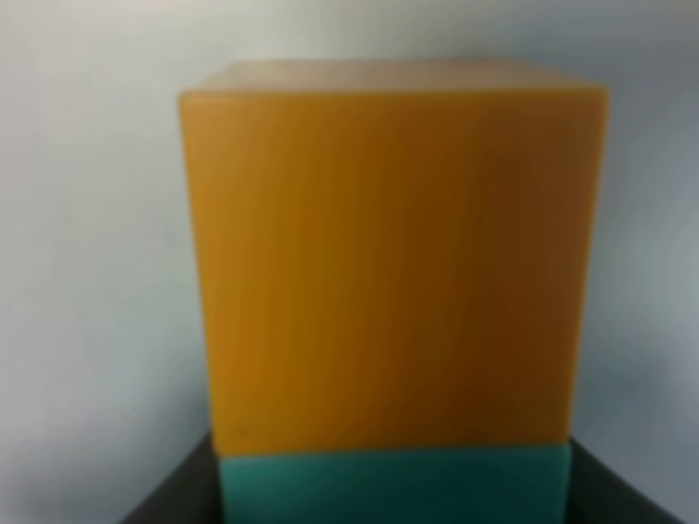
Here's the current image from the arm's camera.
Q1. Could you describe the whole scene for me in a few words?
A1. A large orange block fills the middle of the view, with a teal-green block partly visible beneath it at the bottom edge. Dark shapes, probably the gripper's fingers, sit on either side of the teal block. The background is a blurry, plain grey surface.

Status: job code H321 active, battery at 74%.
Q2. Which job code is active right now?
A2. The active job code is H321.

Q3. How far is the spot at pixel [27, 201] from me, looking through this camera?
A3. Roughly 10.3 centimetres.

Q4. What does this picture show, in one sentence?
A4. A blurry close-up shows an orange block with a teal-green block just below it, against a pale grey background.

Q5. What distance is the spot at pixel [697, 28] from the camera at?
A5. Roughly 10.0 centimetres.

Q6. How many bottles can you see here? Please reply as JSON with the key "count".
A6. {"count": 0}

